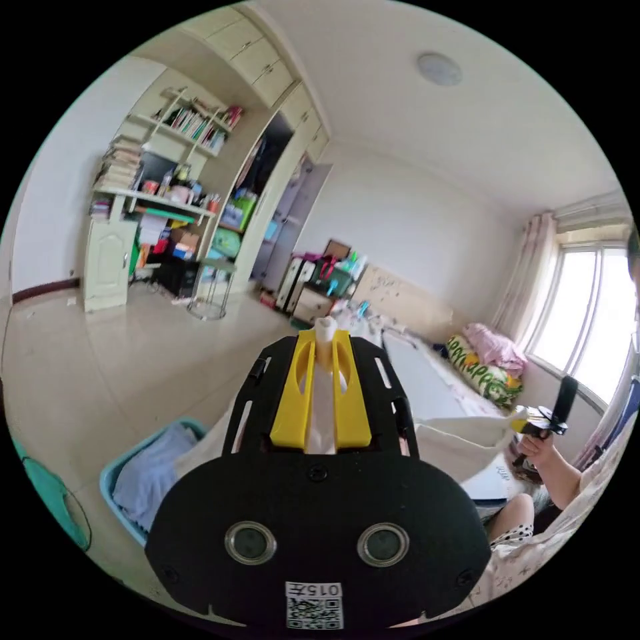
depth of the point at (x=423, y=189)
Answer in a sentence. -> The depth is 9.8 ft.
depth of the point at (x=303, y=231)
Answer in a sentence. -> The depth is 12.5 ft.
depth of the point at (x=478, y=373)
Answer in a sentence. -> The depth is 6.8 ft.
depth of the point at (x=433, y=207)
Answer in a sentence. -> The depth is 9.9 ft.
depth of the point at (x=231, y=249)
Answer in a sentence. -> The depth is 9.6 ft.
